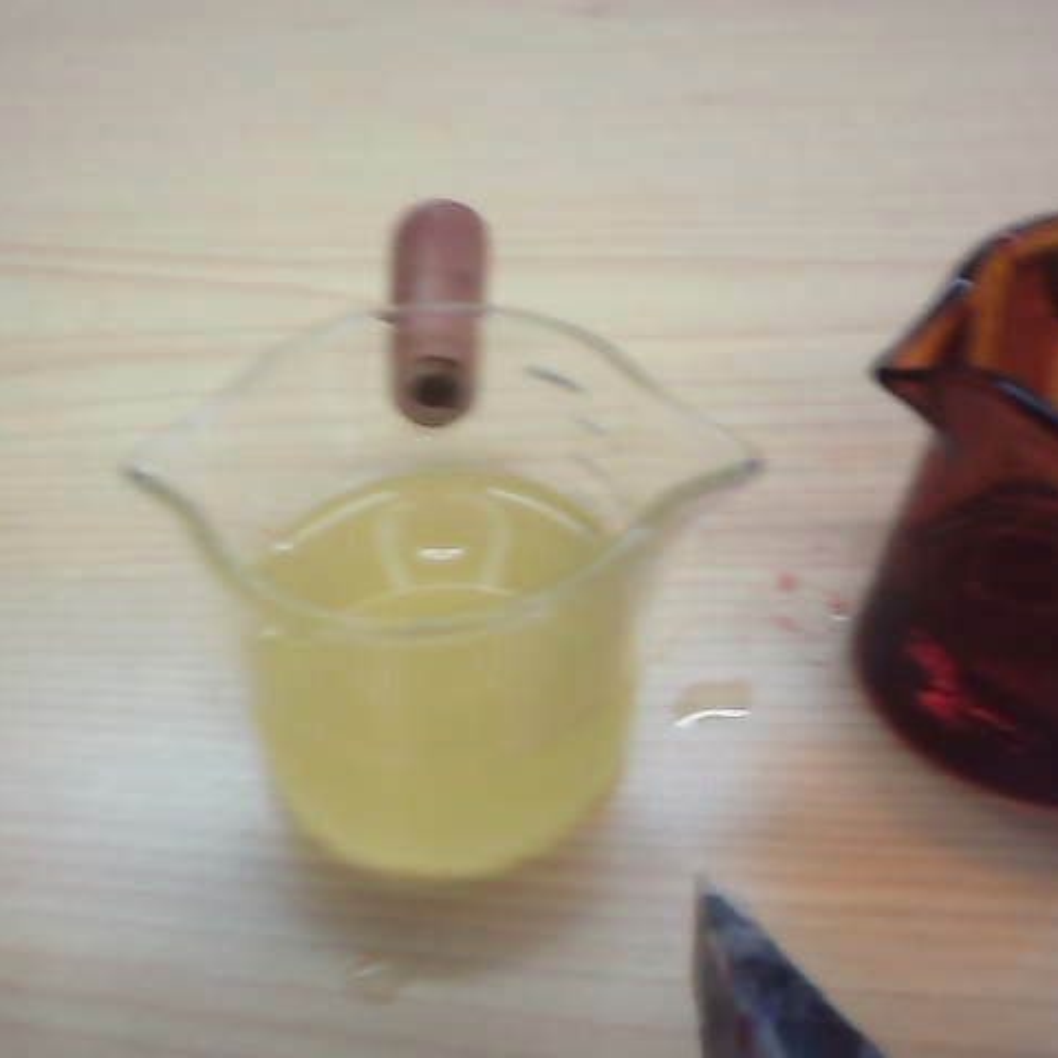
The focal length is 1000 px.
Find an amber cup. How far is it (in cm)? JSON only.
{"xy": [988, 508], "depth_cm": 12.6}
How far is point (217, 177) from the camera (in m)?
0.30
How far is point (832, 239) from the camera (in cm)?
25.1
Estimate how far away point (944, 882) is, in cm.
13.6
